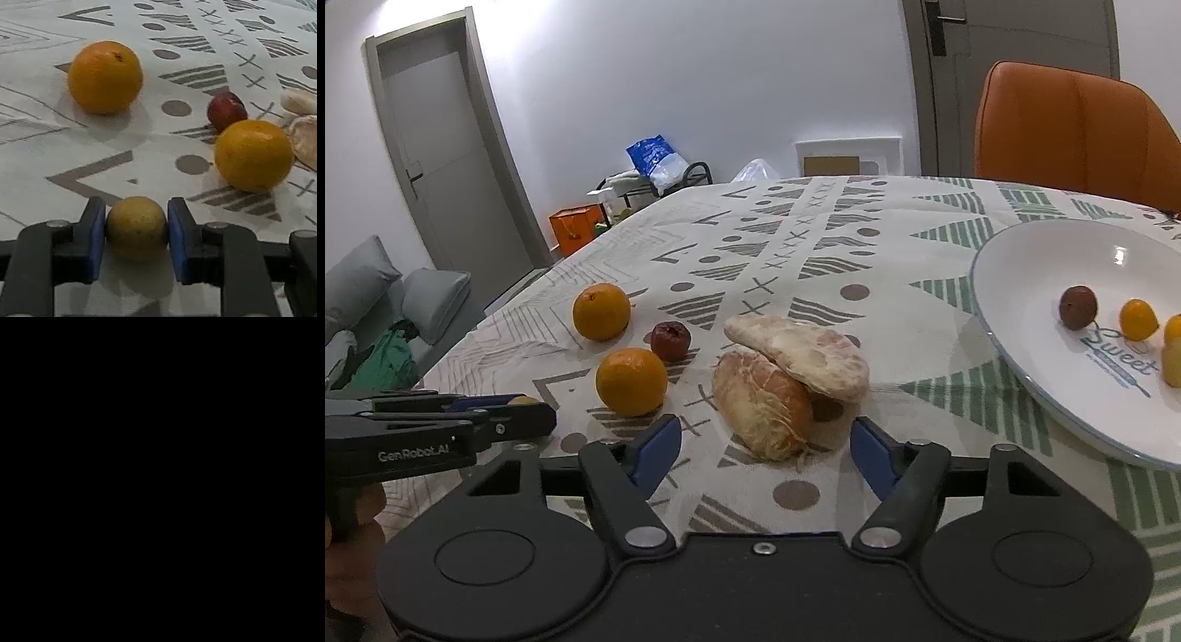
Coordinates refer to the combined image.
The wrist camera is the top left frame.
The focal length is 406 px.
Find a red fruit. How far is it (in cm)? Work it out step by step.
Position in the image: (226, 110)
Edges: (207, 118), (240, 100)
Apparent span = √((240 − 207)² + (118 − 100)²) = 38 px
Actual span ≈ 2.1 cm
Distance from the camera = focal length × actual span ÷ apparent span = 406 × 2.1 ÷ 38 = 22.4 cm
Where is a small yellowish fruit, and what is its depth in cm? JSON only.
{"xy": [136, 226], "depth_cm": 13.2}
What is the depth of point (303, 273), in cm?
8.1
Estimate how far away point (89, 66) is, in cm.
21.1
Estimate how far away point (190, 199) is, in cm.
19.0
